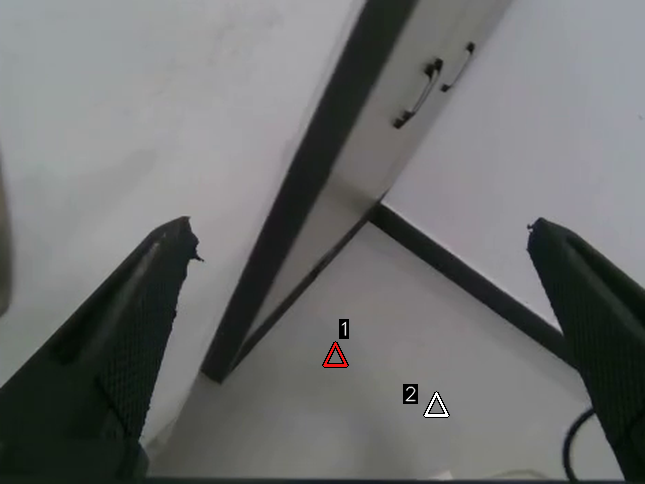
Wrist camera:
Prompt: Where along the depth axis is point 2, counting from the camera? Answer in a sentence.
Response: The z-distance from the camera to point 2 is 103 centimeters.

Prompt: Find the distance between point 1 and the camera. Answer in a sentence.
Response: Point 1 sits 100 centimeters from the camera.

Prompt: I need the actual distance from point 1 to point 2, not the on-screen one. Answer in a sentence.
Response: The vector from point 1 to point 2 has a length of 27 centimeters.

